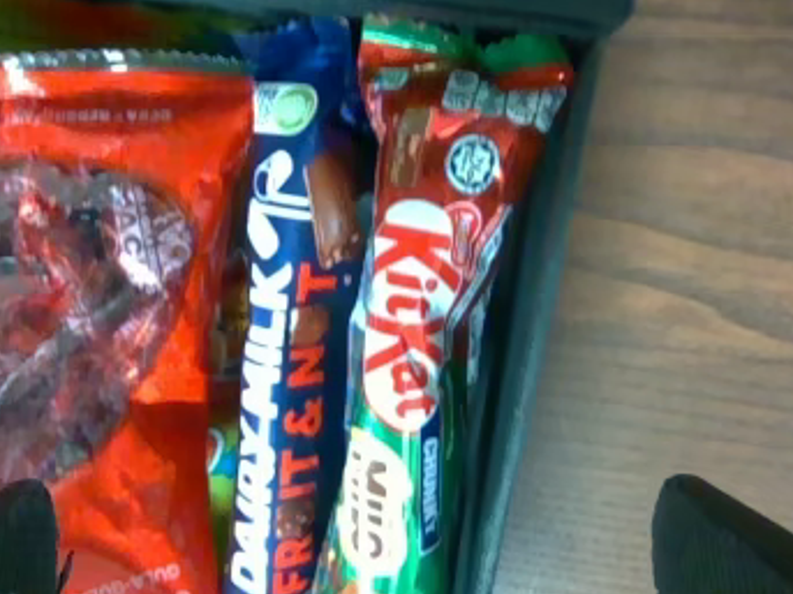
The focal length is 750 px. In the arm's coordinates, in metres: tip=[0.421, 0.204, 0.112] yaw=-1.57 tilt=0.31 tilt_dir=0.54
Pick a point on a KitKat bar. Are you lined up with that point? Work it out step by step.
KitKat bar: at (421, 315)
Where the gripper would land: (379, 426)
Error right in the picture ≈ 0.007 m
Error up in the picture ≈ 0.020 m
Picture right, in the arm's axes = (cos(yaw), sin(yaw)) = (cos(-1.57), sin(-1.57)) = (0.001, -1.000)
Picture up, in the arm's axes = (-sin(yaw), cos(yaw)) = (1.000, 0.001)
Move = error right × picture right + error up × picture up = 0.007 × (0.001, -1.000) + 0.020 × (1.000, 0.001) = (0.020, -0.007) m
Goal = tip + move = (0.421, 0.204) + (0.020, -0.007) = (0.441, 0.197) m
Length of the move = √(0.020² + (-0.007)²) = 0.021 m
Lined up (within 0.02 m)? 0.021 ≥ 0.02, so no
